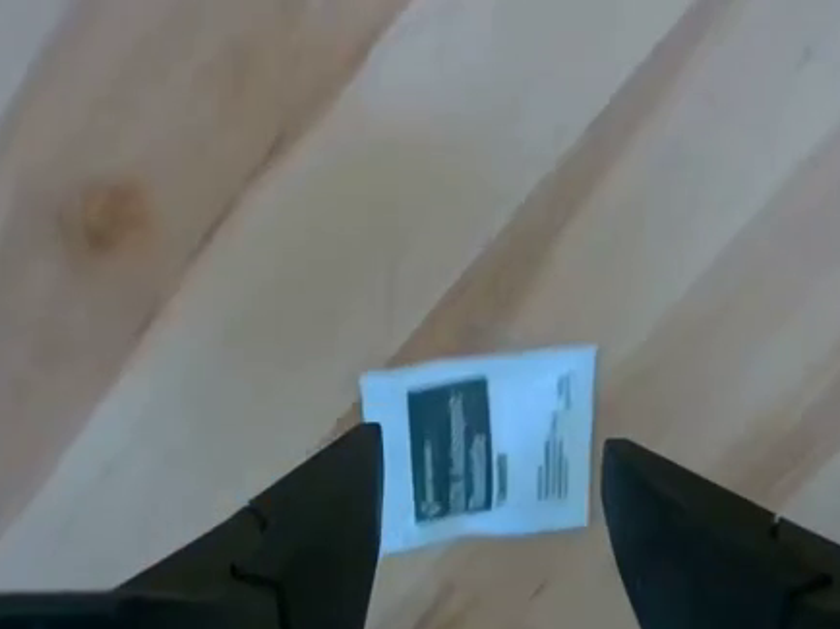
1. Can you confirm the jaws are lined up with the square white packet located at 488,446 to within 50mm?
Yes
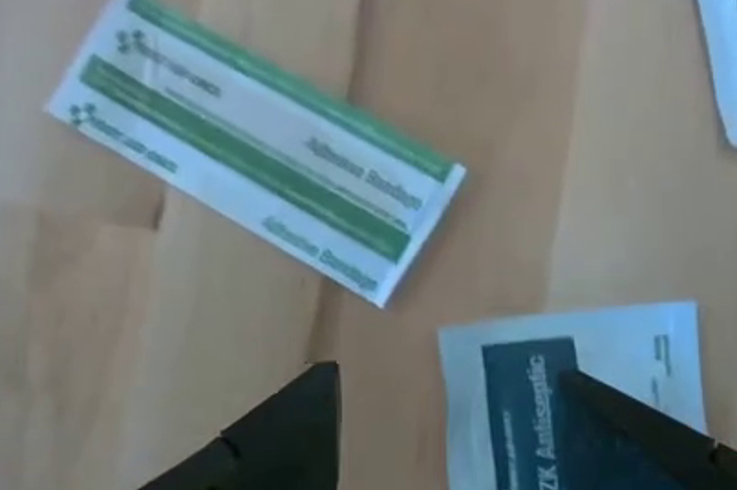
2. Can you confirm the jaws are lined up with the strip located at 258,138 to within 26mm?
No
